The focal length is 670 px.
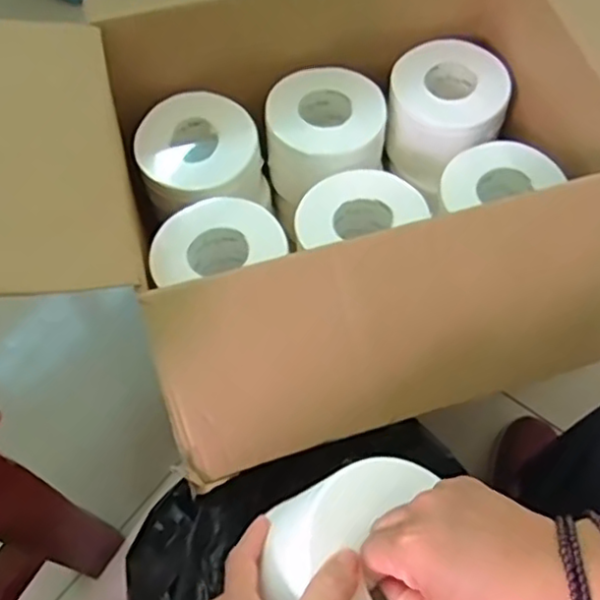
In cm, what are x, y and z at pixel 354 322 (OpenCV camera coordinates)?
(4.4, 1.8, 53.4)

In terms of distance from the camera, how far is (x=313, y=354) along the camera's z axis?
534mm

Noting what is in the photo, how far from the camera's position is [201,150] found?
71.7cm

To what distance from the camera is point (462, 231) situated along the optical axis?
54.9 cm

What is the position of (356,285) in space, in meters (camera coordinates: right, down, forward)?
(0.045, -0.011, 0.532)

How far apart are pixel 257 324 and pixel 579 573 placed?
0.298m

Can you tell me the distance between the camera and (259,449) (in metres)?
0.525

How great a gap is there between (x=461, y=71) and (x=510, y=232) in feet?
0.906

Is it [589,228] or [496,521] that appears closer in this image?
[496,521]

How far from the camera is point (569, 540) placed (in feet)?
1.028

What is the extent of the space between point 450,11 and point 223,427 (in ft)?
1.846

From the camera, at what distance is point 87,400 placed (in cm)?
72.6

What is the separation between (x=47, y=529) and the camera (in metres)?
0.519

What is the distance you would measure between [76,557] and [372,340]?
1.082 feet

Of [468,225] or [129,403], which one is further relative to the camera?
[129,403]

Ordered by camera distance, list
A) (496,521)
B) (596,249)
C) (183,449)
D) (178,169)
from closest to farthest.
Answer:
(496,521)
(183,449)
(596,249)
(178,169)

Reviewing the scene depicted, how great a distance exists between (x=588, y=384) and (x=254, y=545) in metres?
0.470

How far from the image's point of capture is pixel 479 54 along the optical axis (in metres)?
0.759

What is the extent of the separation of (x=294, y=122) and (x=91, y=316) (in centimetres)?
30.2

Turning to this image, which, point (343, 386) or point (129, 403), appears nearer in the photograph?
point (343, 386)

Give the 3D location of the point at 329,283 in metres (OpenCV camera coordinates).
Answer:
(0.023, -0.012, 0.530)

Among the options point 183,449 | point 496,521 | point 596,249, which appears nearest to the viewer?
point 496,521

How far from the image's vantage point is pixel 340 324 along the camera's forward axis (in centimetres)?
53.4
